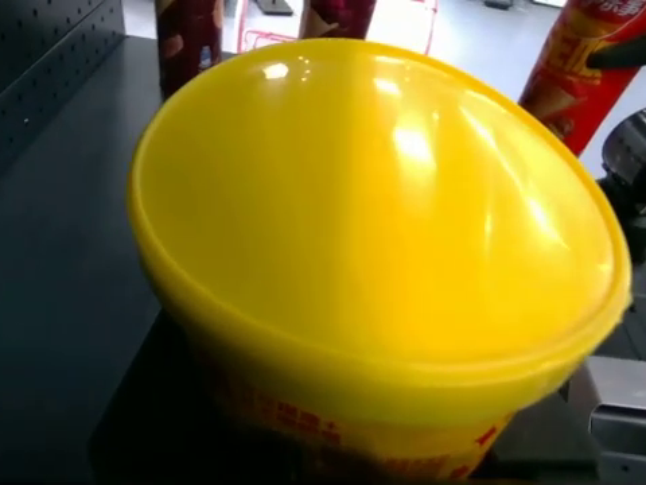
Q1. Need depth of the spot at [408, 34] from the camera. Report lengths in cm.
A1. It's about 99.7 centimetres away.

Q2. Where along the depth axis is the spot at [54, 342], counting from the camera? Report lengths in cm.
A2. Estimated at 25.2 centimetres.

Q3. Which is nearer to the camera, would you say: the spot at [556, 50] or the spot at [41, 333]?
A3. I'd say the spot at [41, 333].

Q4. Need depth of the spot at [89, 189] from the camera. Report lengths in cm.
A4. 35.0 centimetres from the camera.

Q5. How far from the spot at [81, 414] is the spot at [408, 34]? Report lengths in cm.
A5. Roughly 99.9 centimetres in a straight line.

Q6. What's the depth to the spot at [81, 414]? Report lengths in cm.
A6. Roughly 22.8 centimetres.

Q7. How far does the spot at [22, 59] lie from the point of view of this shot? Report lengths in cm.
A7. That's 36.0 centimetres.

